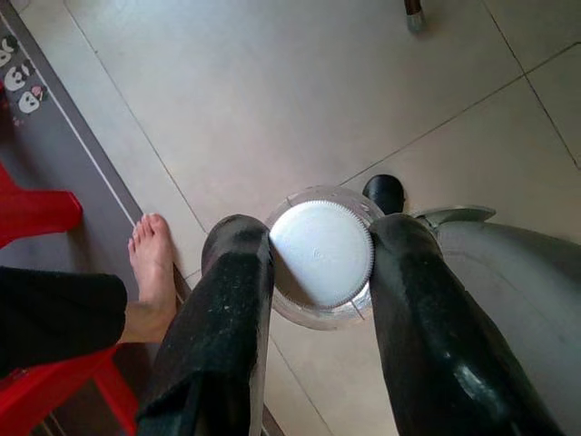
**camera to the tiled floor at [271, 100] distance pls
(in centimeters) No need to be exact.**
65 cm

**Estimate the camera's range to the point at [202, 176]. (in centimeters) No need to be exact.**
69 cm

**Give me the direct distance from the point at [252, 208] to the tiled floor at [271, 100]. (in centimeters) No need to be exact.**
20 cm

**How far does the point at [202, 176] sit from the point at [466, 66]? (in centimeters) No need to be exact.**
49 cm

